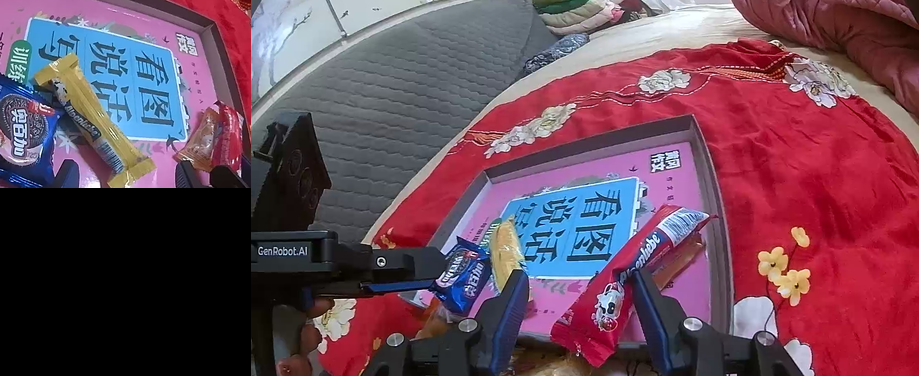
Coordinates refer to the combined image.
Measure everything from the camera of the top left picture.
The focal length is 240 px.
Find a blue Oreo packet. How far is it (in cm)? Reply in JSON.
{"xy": [14, 137], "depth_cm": 14.1}
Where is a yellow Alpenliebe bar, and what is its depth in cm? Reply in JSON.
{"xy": [95, 118], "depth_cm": 17.3}
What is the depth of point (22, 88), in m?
0.161
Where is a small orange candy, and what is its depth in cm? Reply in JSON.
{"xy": [202, 141], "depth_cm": 21.4}
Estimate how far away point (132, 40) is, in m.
0.259
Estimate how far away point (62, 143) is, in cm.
18.0
